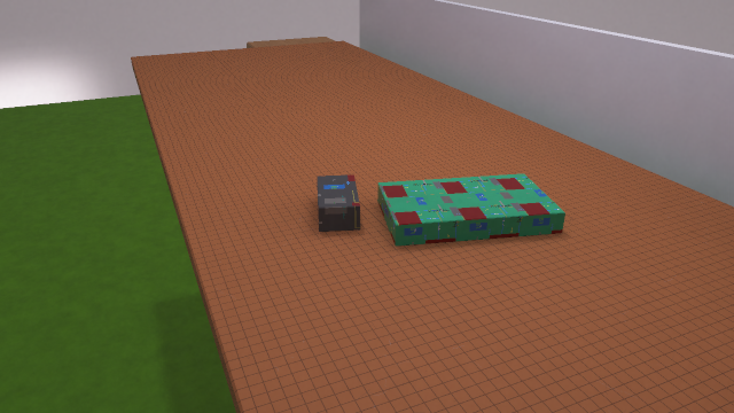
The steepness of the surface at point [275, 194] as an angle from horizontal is 0 deg.
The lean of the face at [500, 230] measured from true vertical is 0 deg.
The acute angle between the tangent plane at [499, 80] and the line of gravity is 0 deg.
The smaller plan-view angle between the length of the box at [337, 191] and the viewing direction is 5 deg.
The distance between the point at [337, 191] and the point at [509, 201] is 7.8 in.
